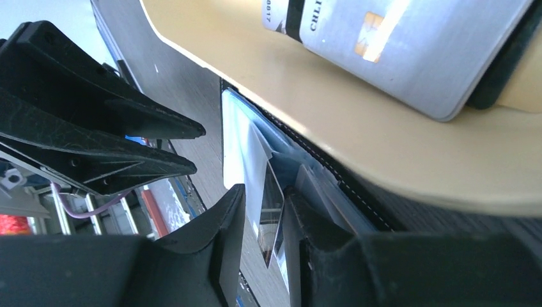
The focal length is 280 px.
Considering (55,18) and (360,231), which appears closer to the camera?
(360,231)

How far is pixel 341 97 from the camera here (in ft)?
0.262

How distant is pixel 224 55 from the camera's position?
0.348 ft

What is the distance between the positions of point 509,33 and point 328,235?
60 millimetres

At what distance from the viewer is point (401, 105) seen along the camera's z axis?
0.249 feet

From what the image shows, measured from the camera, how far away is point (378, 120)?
6.9 cm

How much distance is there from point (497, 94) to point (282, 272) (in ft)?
0.466

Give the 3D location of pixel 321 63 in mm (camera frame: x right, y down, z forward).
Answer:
(20, -34, 102)

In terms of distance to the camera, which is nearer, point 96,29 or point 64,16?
point 64,16

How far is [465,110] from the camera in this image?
0.221 feet

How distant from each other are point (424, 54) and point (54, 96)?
0.704 ft

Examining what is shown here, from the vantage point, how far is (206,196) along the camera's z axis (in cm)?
33.3

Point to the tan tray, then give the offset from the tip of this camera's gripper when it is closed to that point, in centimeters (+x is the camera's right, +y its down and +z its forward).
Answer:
[319, 128], offset (1.5, -2.5, -8.4)

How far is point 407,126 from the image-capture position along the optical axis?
6.7cm

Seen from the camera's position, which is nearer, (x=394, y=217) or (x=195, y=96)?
(x=394, y=217)

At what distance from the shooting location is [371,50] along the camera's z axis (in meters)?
0.075

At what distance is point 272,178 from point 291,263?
5.5 centimetres

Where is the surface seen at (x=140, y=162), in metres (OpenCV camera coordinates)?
(-0.090, 0.004, 0.194)
